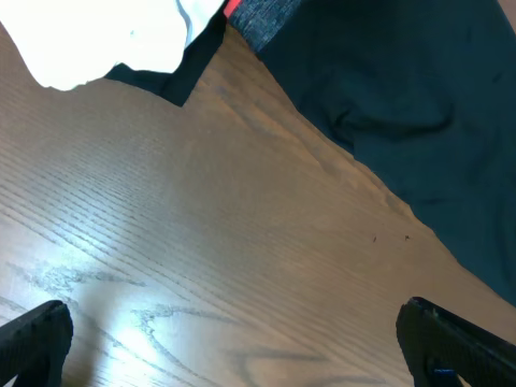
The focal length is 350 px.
Which half of the picture (left or right) would you mask so that the dark cloth at pixel column 403, row 73 disappears? right
Would a gripper starting at the right edge of the image have less or more risk of hitting the dark cloth at pixel column 403, row 73 than one at the left edge? more
